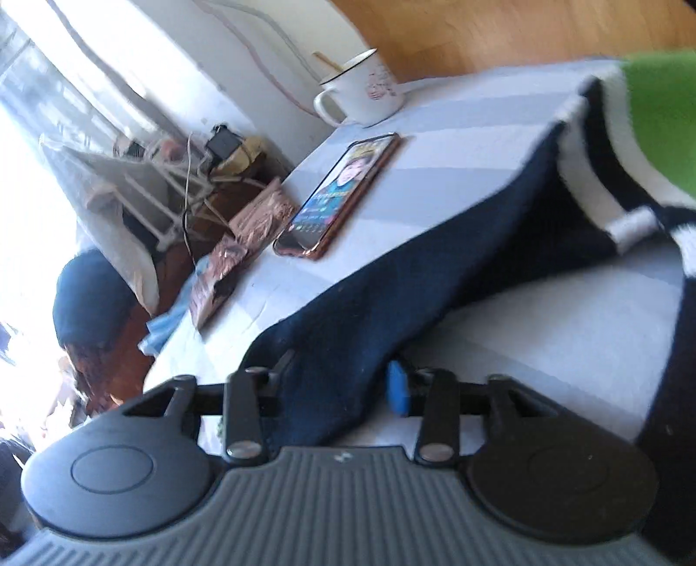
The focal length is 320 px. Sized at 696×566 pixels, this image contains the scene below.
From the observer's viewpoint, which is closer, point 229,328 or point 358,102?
point 229,328

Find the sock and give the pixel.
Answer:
(392, 279)

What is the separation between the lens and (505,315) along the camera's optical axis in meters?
0.14

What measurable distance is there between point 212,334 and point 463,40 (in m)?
0.43

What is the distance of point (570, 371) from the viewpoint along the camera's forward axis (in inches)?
4.30

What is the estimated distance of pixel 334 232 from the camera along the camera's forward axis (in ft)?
0.91

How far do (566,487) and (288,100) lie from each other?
67.1 cm

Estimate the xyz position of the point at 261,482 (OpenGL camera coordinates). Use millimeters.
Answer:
(-14, -35, -47)

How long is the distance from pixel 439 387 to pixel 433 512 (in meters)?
0.05

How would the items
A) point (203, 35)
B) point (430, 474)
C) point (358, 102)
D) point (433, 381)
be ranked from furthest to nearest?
point (203, 35)
point (358, 102)
point (433, 381)
point (430, 474)

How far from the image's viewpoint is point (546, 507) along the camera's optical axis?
0.118 feet

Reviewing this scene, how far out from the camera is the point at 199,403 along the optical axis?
8.0 centimetres

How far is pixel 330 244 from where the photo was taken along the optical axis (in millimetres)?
271

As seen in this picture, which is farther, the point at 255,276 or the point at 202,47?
the point at 202,47

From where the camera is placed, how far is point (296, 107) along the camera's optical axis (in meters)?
0.57

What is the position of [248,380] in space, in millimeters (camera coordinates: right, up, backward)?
(-27, -28, -87)

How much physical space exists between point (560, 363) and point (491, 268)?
59 mm

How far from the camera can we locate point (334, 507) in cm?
4.2
